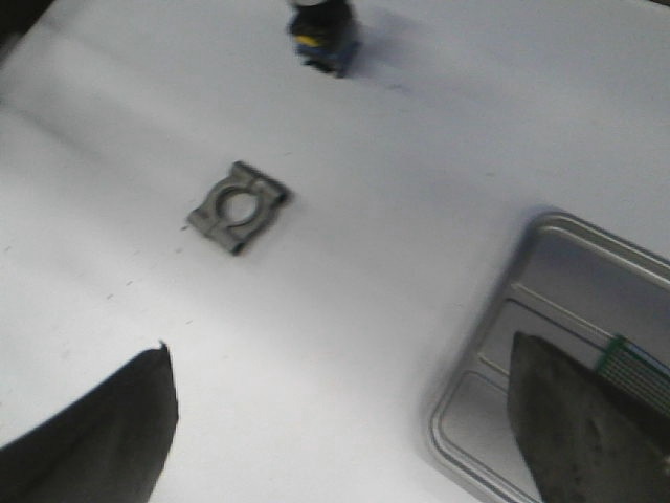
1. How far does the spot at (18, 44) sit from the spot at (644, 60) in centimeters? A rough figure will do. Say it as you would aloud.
forty-five centimetres
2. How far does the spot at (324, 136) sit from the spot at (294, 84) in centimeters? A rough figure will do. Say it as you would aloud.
five centimetres
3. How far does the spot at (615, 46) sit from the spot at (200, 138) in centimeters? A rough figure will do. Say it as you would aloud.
twenty-seven centimetres
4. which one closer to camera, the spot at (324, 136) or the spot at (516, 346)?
the spot at (516, 346)
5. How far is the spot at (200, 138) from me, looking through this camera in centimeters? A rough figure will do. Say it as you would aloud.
thirty-five centimetres
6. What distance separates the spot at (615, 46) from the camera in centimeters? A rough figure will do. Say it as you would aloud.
thirty-three centimetres
